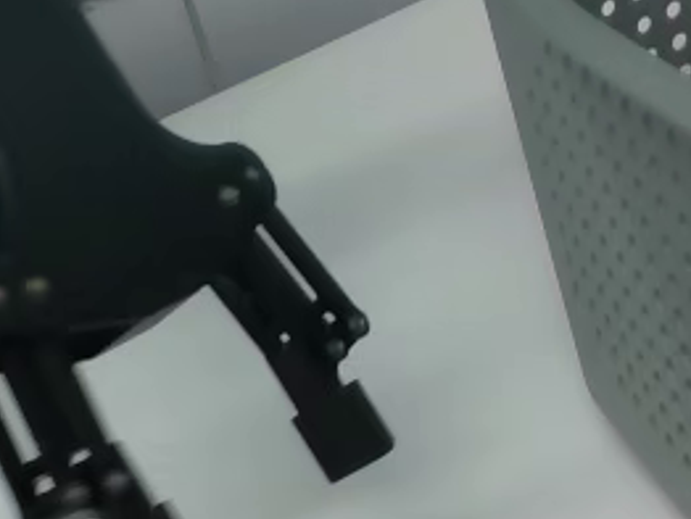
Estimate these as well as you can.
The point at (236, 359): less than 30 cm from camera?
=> no
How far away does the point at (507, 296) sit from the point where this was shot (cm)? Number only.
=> 56.5
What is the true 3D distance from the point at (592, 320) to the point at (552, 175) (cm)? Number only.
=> 4.7
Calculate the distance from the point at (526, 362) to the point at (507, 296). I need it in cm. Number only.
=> 4.1
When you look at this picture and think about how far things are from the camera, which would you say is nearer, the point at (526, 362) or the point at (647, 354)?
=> point at (647, 354)
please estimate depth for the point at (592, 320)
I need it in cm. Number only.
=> 46.0
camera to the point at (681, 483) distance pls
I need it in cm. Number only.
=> 43.6
